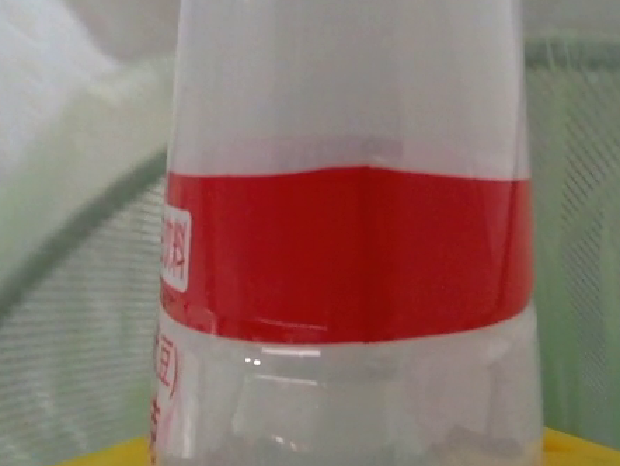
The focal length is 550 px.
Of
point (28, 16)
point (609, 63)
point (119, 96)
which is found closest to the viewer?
point (609, 63)

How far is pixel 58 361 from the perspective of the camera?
17.2cm

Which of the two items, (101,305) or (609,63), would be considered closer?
(609,63)

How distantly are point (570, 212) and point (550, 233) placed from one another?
0.042 ft

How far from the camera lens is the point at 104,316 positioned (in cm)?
18.0

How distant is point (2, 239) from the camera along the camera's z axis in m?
0.16

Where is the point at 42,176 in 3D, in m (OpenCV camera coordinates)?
(-0.079, -0.017, 0.170)

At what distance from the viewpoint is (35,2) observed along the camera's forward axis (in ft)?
1.12

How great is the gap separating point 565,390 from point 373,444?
241 mm

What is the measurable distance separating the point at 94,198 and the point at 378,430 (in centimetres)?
15.4

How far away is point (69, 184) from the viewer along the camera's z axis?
172 millimetres

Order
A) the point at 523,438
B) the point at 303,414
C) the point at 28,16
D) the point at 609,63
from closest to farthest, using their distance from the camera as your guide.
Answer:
the point at 303,414
the point at 523,438
the point at 609,63
the point at 28,16

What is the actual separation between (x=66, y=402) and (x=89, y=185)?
6.6 cm

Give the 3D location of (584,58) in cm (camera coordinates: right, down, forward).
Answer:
(8.0, -5.1, 15.3)

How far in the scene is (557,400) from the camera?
0.825ft

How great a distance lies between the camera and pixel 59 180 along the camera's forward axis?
171 mm

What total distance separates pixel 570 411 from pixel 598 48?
6.84 inches

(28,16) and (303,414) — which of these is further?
(28,16)

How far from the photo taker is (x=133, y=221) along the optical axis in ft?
0.60

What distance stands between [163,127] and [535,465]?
14.9cm

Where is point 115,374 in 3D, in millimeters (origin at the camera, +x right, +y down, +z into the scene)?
(-63, 46, 185)

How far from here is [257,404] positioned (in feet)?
0.14

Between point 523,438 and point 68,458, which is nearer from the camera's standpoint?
point 523,438
